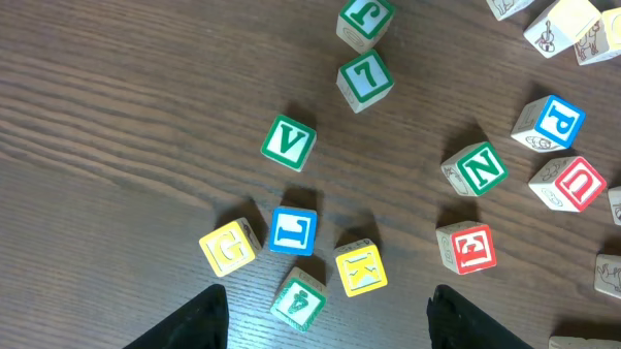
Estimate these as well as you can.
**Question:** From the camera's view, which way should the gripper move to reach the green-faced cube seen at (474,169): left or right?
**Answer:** right

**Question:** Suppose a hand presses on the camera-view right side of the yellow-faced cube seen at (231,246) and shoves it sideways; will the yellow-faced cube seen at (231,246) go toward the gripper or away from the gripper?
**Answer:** away from the gripper

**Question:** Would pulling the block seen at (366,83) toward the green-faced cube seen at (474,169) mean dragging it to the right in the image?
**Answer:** yes

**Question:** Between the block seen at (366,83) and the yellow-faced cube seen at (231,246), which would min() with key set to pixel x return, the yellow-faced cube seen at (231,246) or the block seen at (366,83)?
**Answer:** the yellow-faced cube

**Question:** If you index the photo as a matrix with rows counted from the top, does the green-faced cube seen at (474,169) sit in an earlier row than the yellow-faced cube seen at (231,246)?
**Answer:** yes

